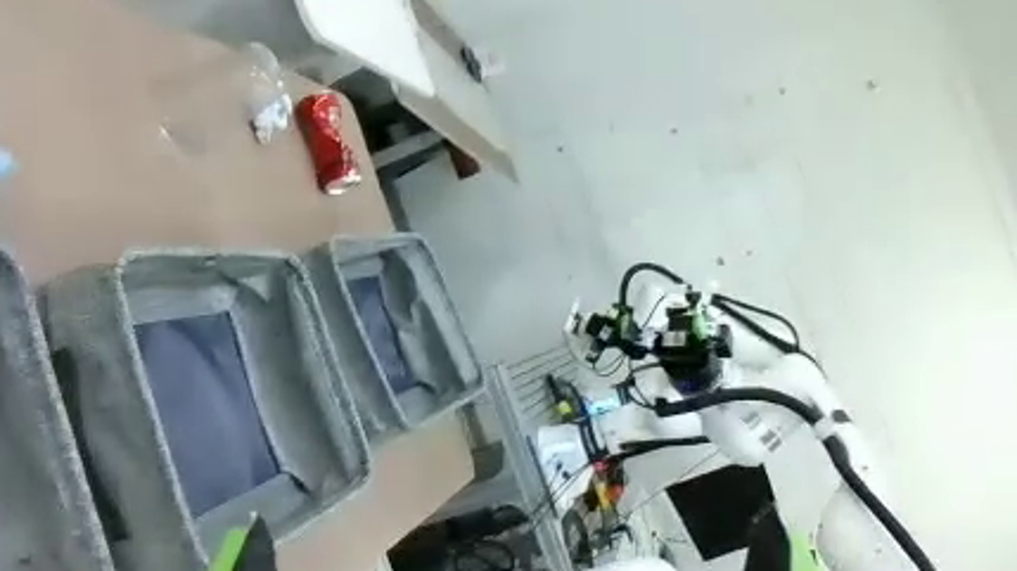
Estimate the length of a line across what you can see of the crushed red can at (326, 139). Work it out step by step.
Physical size ≈ 13.0 cm
Edge pixels: (315, 93), (340, 192)
Size in pixels = √((340 - 315)² + (192 - 93)²) = 102 px
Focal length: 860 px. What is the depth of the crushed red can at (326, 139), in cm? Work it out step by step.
Distance from the camera = focal length · physical size / size in pixels = 860 · 13.0 / 102 = 109.6 cm
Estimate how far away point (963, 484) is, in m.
3.193
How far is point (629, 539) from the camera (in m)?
2.522
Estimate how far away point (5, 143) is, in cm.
55.3
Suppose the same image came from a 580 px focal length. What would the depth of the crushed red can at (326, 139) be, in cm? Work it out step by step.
Distance from the camera = focal length · physical size / size in pixels = 580 · 13.0 / 102 = 73.9 cm
